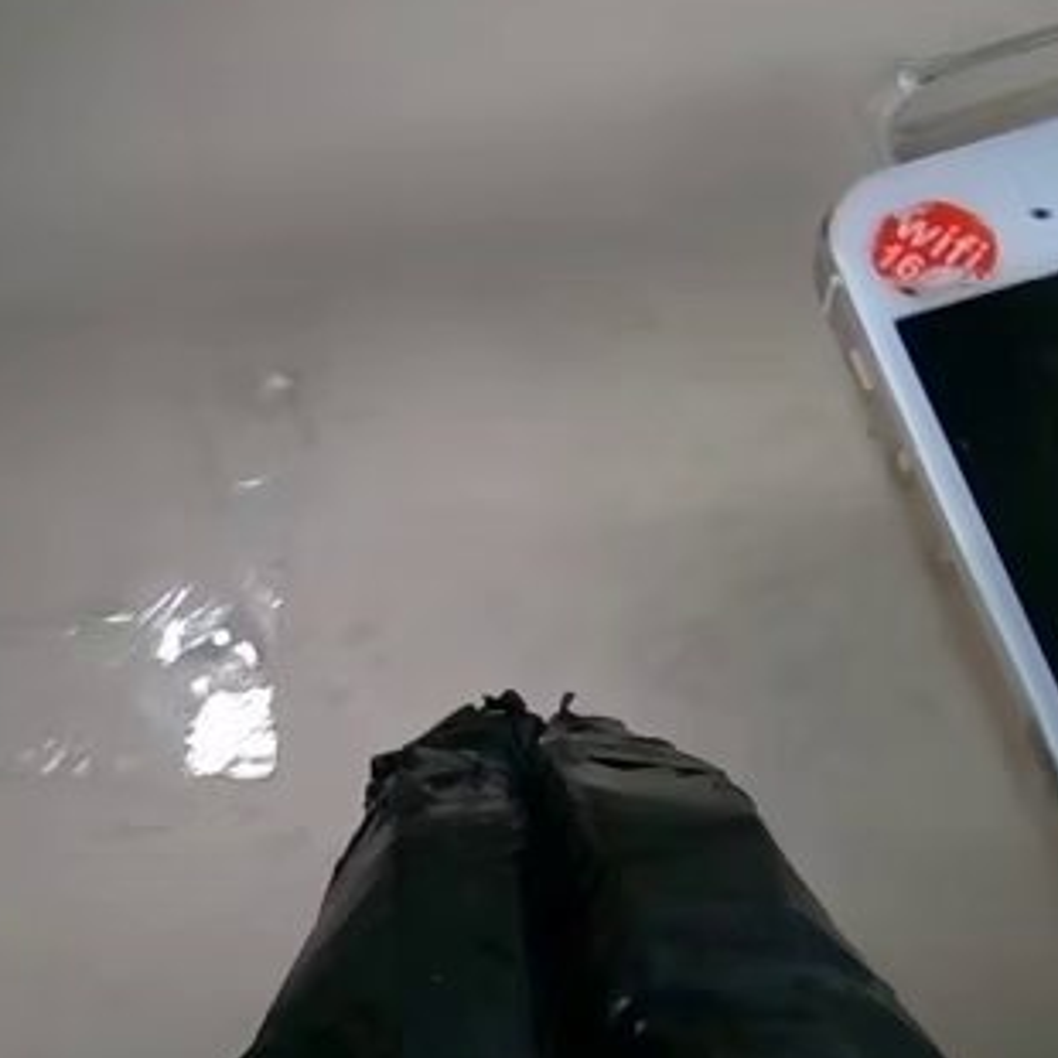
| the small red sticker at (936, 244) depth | 14 cm |
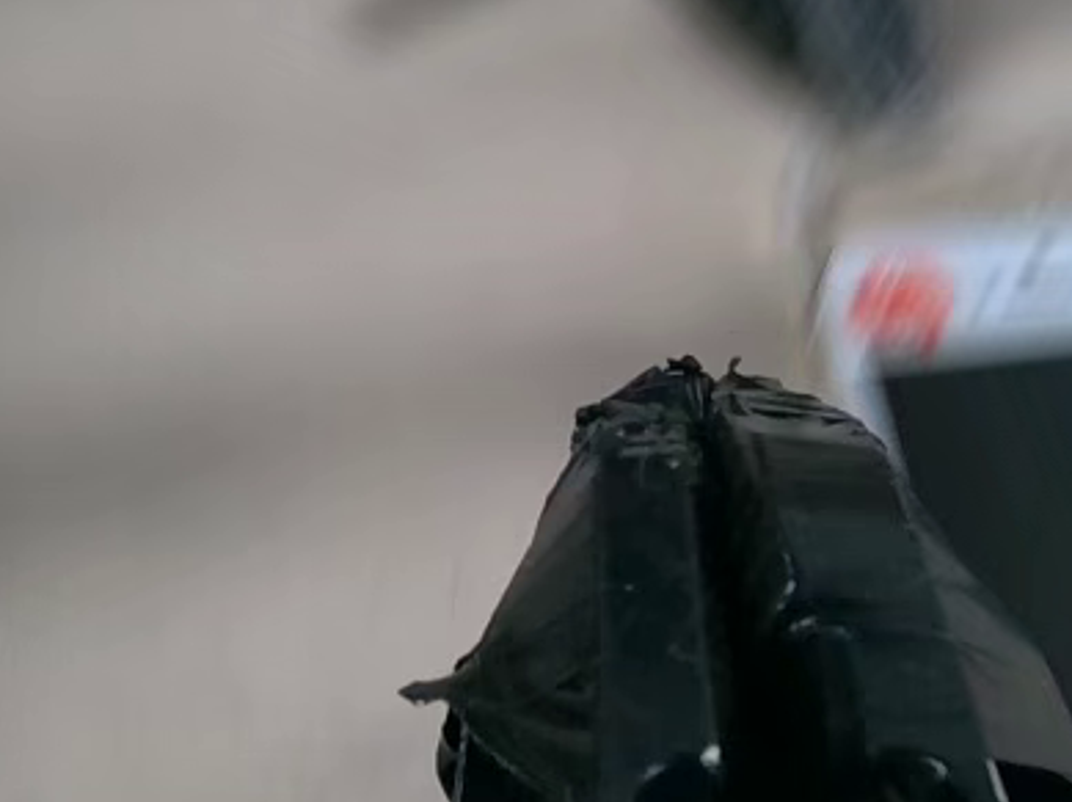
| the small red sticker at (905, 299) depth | 15 cm |
